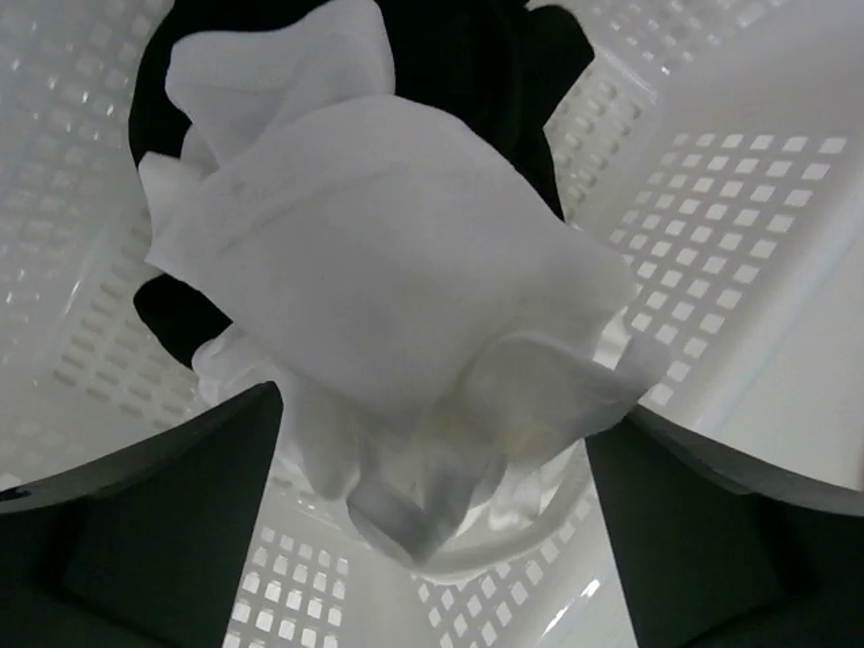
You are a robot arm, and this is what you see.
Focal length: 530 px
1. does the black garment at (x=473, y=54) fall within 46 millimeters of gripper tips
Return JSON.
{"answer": false}
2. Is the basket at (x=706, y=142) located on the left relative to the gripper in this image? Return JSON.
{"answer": false}
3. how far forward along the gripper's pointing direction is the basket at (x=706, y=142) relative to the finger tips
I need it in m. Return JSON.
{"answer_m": 0.13}
